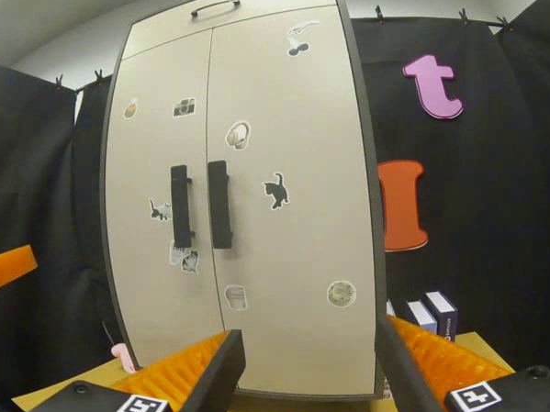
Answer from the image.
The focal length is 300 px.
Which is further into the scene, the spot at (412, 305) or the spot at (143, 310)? spot at (412, 305)
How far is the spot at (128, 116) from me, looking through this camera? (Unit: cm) 54.2
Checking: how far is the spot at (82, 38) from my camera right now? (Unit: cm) 164.2
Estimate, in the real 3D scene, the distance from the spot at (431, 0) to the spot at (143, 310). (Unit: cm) 196.5
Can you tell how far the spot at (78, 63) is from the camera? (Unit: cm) 155.7
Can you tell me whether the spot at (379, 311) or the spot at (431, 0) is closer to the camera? spot at (379, 311)
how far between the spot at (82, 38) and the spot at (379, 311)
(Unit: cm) 278.4
